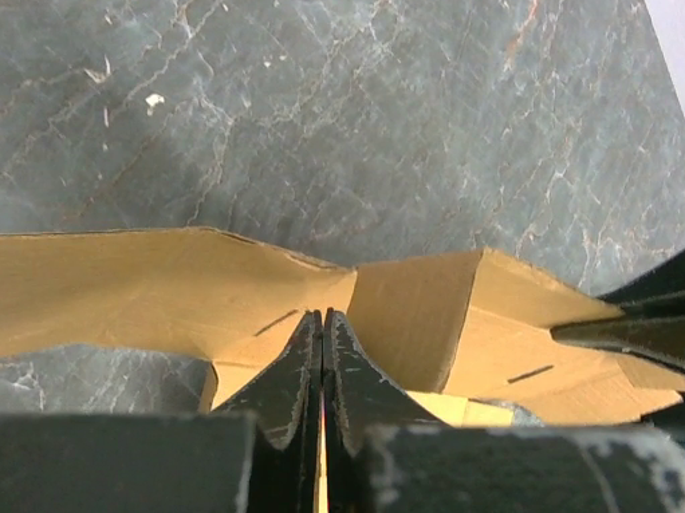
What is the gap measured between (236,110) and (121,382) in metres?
0.14

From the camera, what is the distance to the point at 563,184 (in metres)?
0.42

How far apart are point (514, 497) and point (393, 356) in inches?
4.22

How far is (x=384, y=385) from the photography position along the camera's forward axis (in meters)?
0.09

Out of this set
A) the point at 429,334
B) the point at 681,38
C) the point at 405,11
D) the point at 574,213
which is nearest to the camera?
the point at 429,334

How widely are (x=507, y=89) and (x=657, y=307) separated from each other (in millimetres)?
255

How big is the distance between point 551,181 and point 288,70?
9.22 inches

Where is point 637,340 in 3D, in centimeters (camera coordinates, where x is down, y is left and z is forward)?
(2.8, -9.7, 17.4)

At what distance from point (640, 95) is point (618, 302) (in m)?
0.41

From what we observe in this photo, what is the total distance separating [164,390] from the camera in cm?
22.8

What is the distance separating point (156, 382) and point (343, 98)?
179 mm

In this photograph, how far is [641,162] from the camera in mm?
496

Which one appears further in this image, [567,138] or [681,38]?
[681,38]

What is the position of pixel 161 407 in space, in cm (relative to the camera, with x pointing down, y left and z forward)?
(6.6, 7.9, 22.7)

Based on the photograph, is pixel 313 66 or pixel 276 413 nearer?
pixel 276 413

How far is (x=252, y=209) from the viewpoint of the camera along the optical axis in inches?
10.16

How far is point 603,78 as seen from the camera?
18.31 inches

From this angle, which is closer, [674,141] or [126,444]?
[126,444]

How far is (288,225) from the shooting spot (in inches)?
10.60

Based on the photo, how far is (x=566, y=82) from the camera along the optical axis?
428 mm

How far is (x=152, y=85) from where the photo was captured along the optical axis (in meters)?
0.23

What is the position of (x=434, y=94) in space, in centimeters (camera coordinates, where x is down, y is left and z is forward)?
(-10.4, -5.9, 33.8)

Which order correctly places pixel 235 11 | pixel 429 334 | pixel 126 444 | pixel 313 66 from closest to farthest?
pixel 126 444 < pixel 429 334 < pixel 235 11 < pixel 313 66
